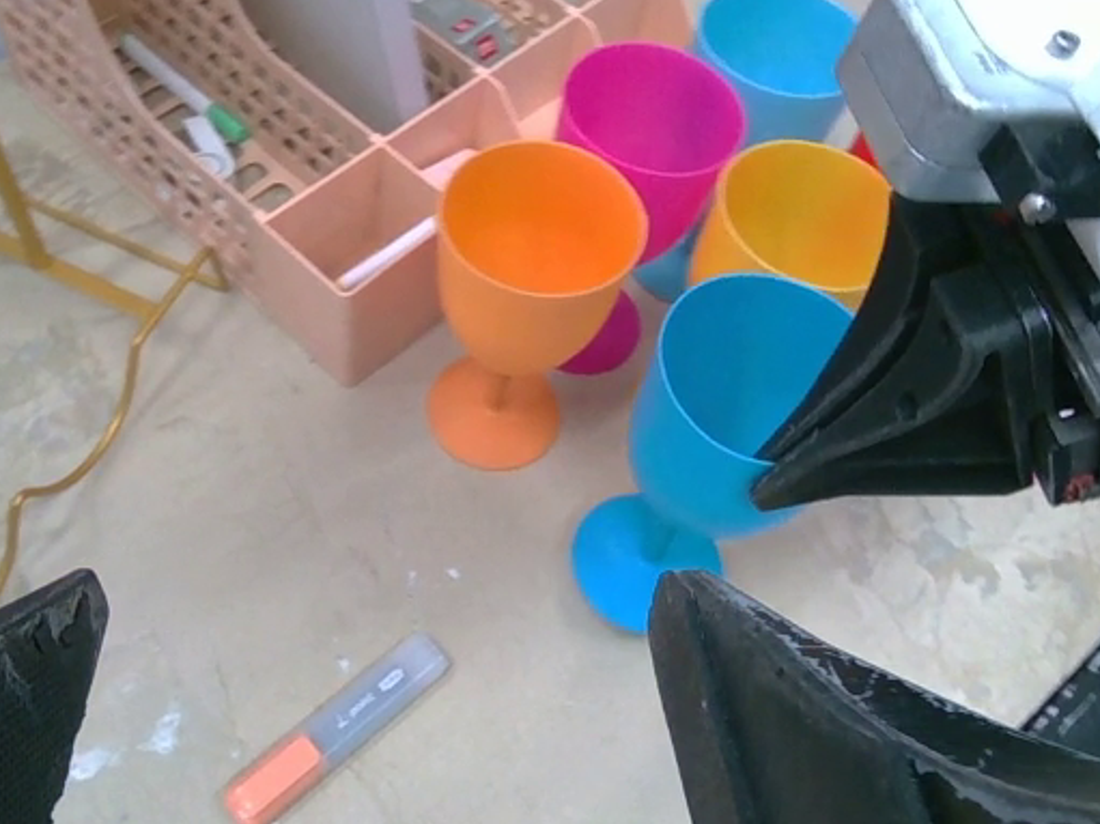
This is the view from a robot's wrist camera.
The orange goblet is approximately 2.8 in in width.
From where the picture was taken, the yellow cup at (795, 224) is about 16.9 in away.
The camera is separated from the magenta cup at (655, 112) by 17.5 in.
